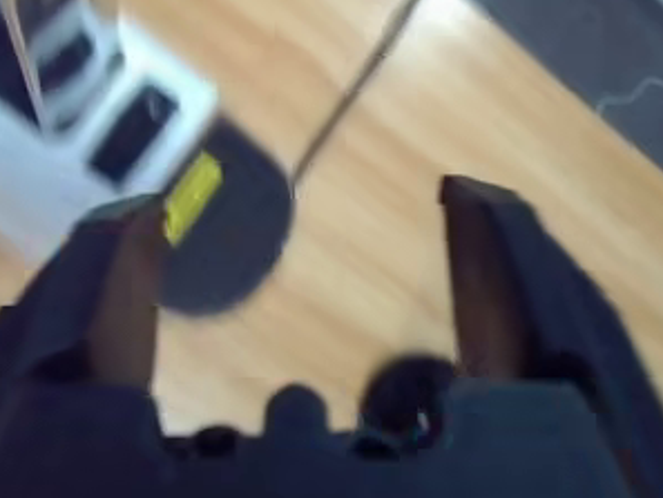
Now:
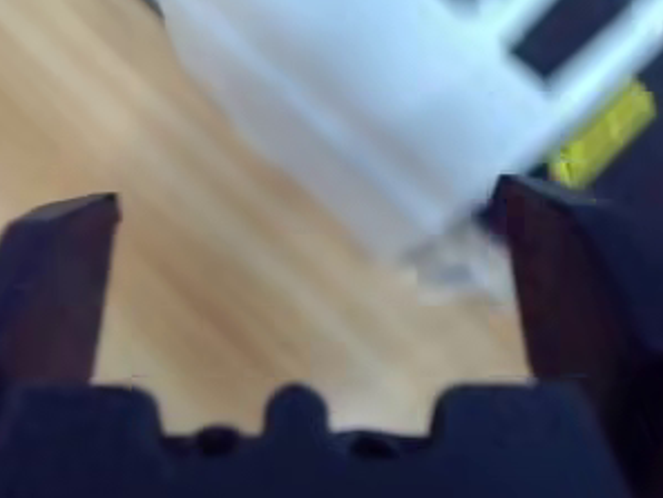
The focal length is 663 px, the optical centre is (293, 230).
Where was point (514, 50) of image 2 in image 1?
[92, 164]
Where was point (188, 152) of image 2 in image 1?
out of view
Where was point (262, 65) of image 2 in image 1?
out of view
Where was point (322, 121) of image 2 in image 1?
out of view
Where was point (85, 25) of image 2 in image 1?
out of view
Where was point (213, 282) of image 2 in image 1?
out of view
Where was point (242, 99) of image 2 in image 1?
out of view
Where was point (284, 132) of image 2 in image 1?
out of view
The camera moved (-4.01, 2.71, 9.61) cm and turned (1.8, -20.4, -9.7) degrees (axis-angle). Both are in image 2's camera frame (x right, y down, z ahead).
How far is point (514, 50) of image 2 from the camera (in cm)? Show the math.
Same point in image 1: (92, 164)
Lens distortion: small
Corrected for the turn = (92, 164) rotated by (-1.8, 20.4, 9.7) degrees = (345, 175)
Shift in x = 345 − 514 = -169 px
Pixels from centre = 345 − 293 = 52 px
Depth = (focal length × move right − pixels from centre × move ahead) / shift = (663 × (-4.01) − 52 × 9.61) / (-169) = (-2658.63 − 499.72) / (-169) = -3158.35 / (-169) = 18.7 cm
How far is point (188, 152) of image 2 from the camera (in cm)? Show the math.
Same point in image 1: out of view, so can't triangulate
Estimated depth ≈ 39.9 cm
